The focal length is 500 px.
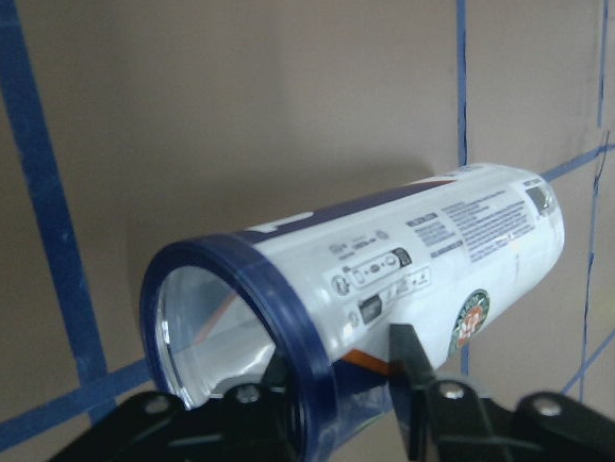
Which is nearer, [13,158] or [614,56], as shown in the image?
[13,158]

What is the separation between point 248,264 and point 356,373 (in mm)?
42

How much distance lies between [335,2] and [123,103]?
10.7cm

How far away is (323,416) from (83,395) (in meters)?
0.084

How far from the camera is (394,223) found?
6.59 inches

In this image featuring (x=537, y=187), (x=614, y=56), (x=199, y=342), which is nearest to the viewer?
(x=199, y=342)

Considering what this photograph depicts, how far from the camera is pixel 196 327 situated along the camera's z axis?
0.173 metres

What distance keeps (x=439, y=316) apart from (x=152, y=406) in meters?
0.097

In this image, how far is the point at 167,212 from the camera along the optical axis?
173 mm

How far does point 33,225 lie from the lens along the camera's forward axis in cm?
14.4

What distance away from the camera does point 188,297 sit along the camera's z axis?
167mm

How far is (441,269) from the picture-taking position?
0.166 meters

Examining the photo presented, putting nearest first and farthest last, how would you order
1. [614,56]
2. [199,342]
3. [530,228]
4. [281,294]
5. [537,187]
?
[281,294] < [199,342] < [530,228] < [537,187] < [614,56]

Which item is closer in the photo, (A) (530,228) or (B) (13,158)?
(B) (13,158)

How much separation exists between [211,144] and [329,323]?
85mm

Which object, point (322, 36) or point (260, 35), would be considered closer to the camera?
point (260, 35)

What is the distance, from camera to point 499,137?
330 mm

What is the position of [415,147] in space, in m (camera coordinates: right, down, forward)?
(0.058, -0.045, 0.267)

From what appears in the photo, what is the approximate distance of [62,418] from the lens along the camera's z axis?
0.516 feet

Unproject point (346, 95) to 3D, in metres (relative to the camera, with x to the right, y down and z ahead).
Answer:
(0.018, -0.062, 0.226)

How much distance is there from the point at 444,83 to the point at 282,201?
0.132 m

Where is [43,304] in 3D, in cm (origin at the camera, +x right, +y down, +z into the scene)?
(-7.9, 2.2, 14.9)

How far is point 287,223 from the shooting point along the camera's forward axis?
0.516 ft
